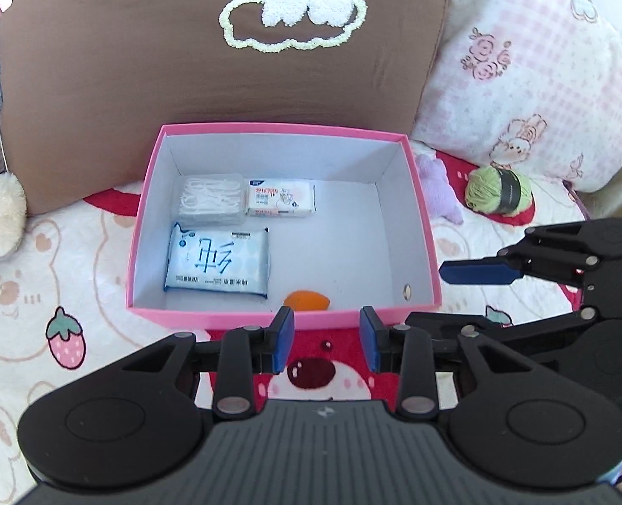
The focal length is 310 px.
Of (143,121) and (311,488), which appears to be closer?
(311,488)

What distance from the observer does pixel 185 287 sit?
1.094 ft

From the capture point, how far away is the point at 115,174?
345mm

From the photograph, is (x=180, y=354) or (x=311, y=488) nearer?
(x=311, y=488)

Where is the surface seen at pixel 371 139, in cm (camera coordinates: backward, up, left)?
(-34.7, 13.2, -7.0)

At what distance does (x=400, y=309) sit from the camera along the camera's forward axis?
269 millimetres

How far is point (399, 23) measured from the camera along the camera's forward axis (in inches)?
10.70

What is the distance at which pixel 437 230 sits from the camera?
0.430 m

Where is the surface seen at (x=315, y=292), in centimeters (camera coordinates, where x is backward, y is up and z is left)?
(-35.1, -4.4, -0.5)

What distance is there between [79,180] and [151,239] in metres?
0.167

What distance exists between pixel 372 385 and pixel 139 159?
39.3cm

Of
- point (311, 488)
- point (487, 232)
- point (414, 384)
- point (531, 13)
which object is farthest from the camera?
point (487, 232)

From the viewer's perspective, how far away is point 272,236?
1.271 ft

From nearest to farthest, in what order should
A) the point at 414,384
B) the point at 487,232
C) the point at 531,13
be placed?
the point at 414,384 < the point at 531,13 < the point at 487,232

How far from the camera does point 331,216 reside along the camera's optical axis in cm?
40.9

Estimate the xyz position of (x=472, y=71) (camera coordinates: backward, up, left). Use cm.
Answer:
(-34.1, 25.0, -22.2)

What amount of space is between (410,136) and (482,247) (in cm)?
21.4

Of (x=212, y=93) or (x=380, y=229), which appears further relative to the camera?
(x=380, y=229)

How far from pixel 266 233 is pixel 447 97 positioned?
323mm

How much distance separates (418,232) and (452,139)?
23.2 centimetres

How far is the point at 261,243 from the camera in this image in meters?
0.364

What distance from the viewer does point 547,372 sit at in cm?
6.0

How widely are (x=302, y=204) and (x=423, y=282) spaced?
0.571 ft
